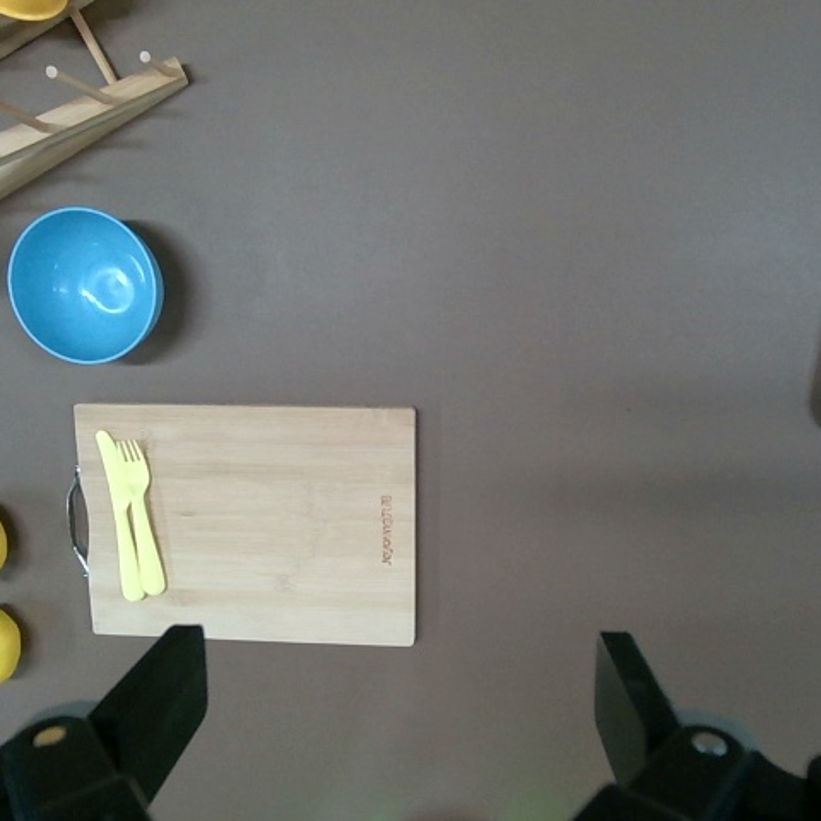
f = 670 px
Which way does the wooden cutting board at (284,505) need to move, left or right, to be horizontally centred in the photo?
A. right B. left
A.
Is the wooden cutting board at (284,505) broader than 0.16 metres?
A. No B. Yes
B.
